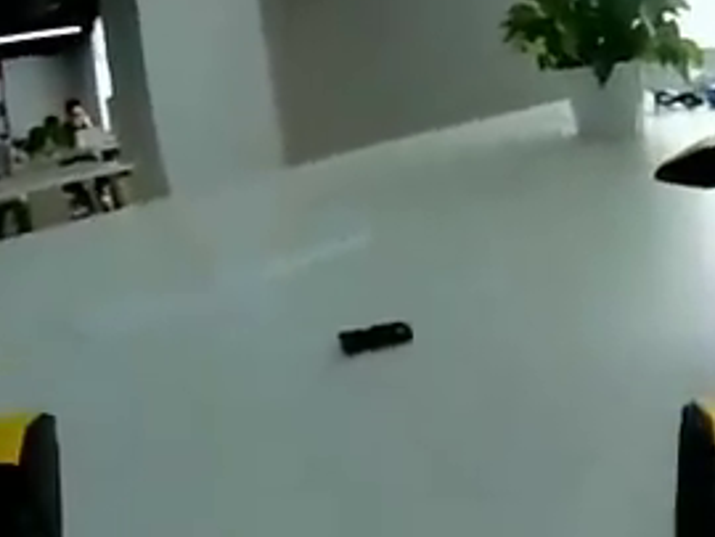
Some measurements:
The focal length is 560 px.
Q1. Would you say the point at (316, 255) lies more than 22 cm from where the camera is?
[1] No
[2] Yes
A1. 2

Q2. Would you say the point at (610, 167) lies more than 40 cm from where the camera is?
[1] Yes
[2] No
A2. 1

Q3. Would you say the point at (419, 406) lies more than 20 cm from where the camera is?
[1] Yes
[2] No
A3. 1

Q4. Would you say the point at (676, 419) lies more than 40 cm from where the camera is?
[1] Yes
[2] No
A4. 2

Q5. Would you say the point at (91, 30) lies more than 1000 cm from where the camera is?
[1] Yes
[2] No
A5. 2

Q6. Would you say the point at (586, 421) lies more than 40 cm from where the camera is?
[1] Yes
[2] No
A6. 2

